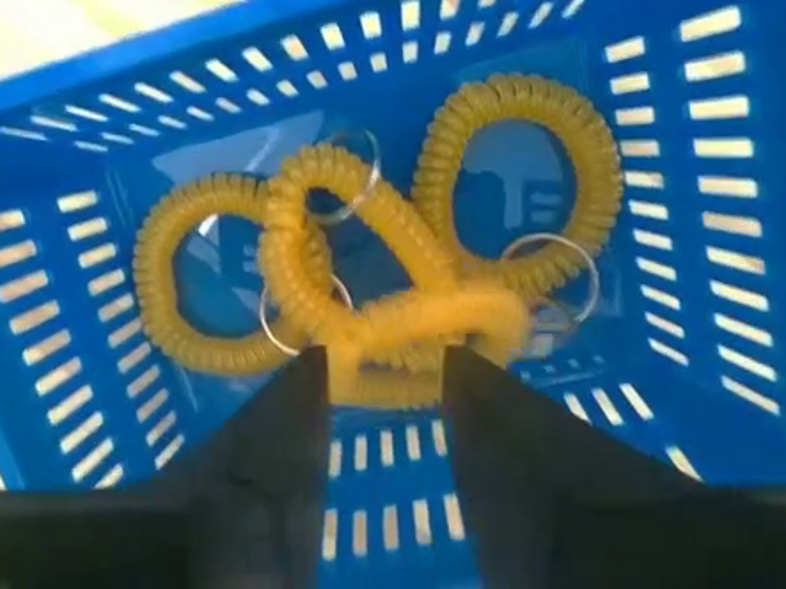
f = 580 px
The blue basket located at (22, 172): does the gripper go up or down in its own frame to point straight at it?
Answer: Up.
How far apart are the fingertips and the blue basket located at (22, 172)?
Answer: Approximately 0.09m.
